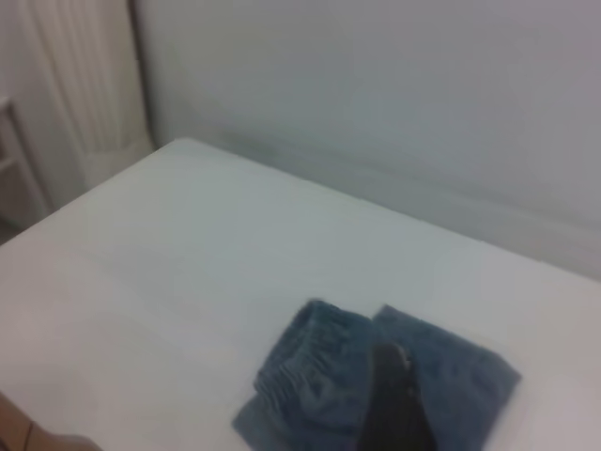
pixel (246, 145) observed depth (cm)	120.8
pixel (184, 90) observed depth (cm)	123.0
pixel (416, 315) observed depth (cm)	77.4
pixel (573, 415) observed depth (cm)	65.3
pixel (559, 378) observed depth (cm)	69.3
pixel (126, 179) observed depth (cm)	105.4
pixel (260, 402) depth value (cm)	67.8
